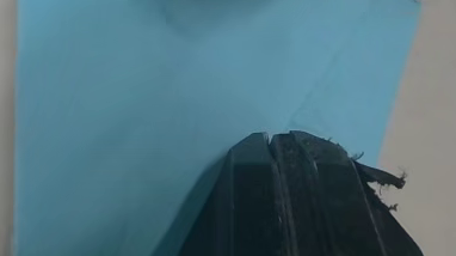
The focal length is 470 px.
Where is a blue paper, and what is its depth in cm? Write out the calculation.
Pixel: (188, 26)
Opposite edges: (17, 106), (389, 110)
Size in the image = sqrt((389 - 17)^2 + (110 - 106)^2) = 372 px
Actual size: about 8.3 cm
Distance = focal length * actual size / size in the image = 470 * 8.3 / 372 = 10.5 cm
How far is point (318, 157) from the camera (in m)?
0.074
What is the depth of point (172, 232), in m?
0.084
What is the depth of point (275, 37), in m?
0.111
